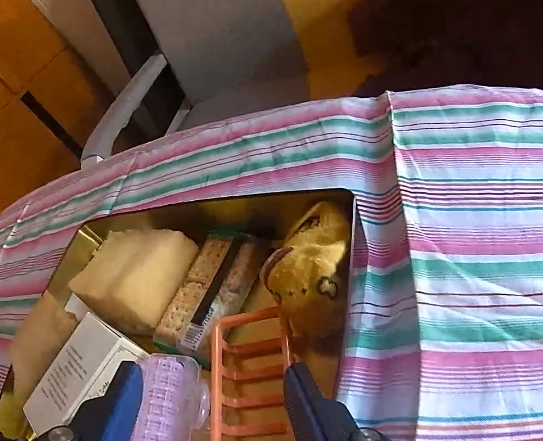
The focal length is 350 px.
The spot at (258, 48) and the striped tablecloth at (493, 233) sit about 30.8 inches from each other.
The straight-line distance between the spot at (381, 290) and the spot at (126, 53) is 42.4 inches.
The photo places the striped tablecloth at (493, 233) at a depth of 8.5 inches.
Between the spot at (381, 290) and the spot at (131, 45), the one closer to the camera is the spot at (381, 290).
Between the spot at (11, 309) and the spot at (153, 322), the one more in the foreground is the spot at (153, 322).
